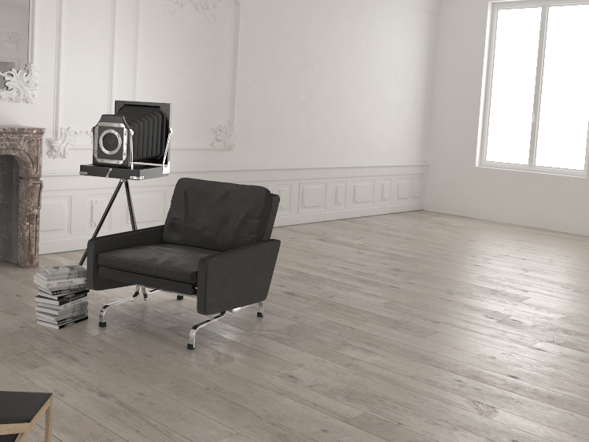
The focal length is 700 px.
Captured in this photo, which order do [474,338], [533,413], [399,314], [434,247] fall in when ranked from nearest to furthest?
[533,413]
[474,338]
[399,314]
[434,247]

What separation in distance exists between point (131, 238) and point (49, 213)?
2146 millimetres

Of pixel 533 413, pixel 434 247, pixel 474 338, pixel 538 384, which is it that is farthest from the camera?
pixel 434 247

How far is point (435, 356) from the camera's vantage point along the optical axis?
455 centimetres

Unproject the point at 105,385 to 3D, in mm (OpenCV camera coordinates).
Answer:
(-1004, 872, 3764)

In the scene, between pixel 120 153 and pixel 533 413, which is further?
pixel 120 153

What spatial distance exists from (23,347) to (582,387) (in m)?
3.33

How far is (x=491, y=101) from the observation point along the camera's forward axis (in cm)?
1107

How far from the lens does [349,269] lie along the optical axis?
693cm

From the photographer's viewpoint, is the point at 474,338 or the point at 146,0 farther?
the point at 146,0

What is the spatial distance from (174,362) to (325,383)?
2.96 feet

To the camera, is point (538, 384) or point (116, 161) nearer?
point (538, 384)

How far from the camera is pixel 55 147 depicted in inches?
260

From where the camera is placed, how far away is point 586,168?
33.3 feet

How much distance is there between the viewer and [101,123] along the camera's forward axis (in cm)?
519

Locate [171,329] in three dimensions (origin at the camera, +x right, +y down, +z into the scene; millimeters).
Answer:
(-830, 727, 4761)

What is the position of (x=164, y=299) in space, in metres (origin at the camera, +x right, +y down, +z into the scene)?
(-1.01, 0.61, 5.47)

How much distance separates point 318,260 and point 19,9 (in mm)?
3761

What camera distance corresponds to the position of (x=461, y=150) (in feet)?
37.2

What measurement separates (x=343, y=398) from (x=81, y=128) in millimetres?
4282

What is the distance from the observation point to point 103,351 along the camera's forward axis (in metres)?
4.26

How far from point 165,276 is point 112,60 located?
342 cm

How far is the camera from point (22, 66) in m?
6.29
